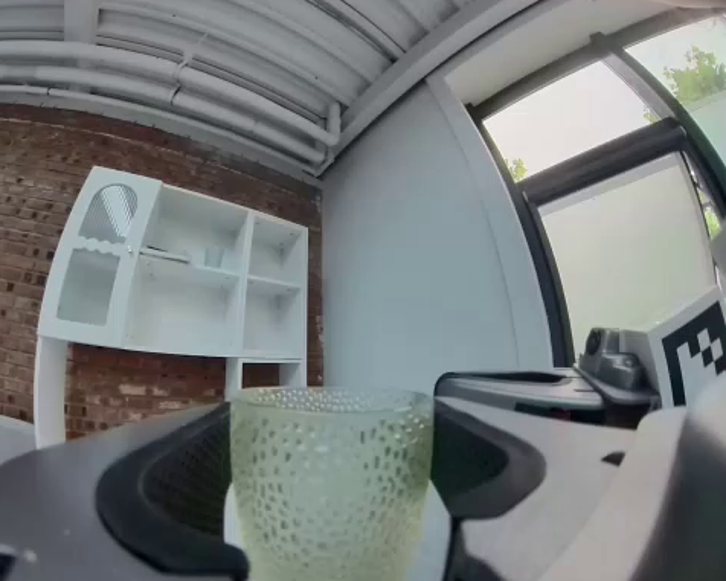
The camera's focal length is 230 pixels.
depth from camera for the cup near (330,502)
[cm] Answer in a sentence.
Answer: It's 5 centimeters away.
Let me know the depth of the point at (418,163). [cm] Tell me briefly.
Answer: 110 centimeters from the camera.
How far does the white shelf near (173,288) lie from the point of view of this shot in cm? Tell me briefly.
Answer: 81 centimeters or so.
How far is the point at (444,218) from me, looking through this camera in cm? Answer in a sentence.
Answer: I'd say 96 centimeters.
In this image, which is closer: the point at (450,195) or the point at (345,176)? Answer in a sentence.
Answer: The point at (450,195) is the nearer one.
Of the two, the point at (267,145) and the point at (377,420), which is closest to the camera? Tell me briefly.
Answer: Should be the point at (377,420).
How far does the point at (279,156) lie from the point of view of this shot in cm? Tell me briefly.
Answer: Roughly 135 centimeters from the viewpoint.
